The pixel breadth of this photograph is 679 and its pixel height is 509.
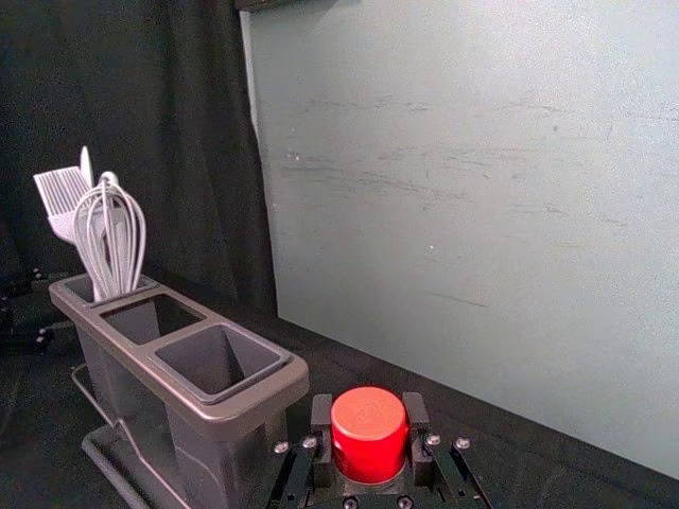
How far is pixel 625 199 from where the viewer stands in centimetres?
55.1

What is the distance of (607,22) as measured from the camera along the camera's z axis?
510mm

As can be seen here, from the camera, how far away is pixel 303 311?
3.404ft

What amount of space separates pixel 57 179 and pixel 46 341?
17.2 cm

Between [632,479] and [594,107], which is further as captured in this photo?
[594,107]

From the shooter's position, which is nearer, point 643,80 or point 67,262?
point 643,80

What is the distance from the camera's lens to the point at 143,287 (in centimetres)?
30.5

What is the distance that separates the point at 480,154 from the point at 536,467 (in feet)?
1.51

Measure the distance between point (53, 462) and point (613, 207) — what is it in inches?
27.47

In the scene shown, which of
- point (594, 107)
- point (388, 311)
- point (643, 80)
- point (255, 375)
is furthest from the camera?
point (388, 311)

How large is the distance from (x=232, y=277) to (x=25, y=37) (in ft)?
1.95

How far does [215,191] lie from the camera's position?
947 mm

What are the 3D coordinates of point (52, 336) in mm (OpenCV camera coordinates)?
(-269, 76, 389)

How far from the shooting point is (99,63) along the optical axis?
753mm

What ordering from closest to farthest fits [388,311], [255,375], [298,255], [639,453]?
[255,375] < [639,453] < [388,311] < [298,255]

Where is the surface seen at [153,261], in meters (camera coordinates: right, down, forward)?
(-0.415, 0.013, 0.931)

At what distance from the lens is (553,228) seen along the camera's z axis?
619 millimetres

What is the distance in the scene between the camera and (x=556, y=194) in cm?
60.4

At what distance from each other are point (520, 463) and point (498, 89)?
19.73 inches

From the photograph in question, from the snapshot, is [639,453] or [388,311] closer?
[639,453]

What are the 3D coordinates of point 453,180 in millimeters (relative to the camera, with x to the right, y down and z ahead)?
(191, -125, 695)

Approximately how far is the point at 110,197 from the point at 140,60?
0.65m

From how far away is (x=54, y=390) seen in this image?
0.45 metres
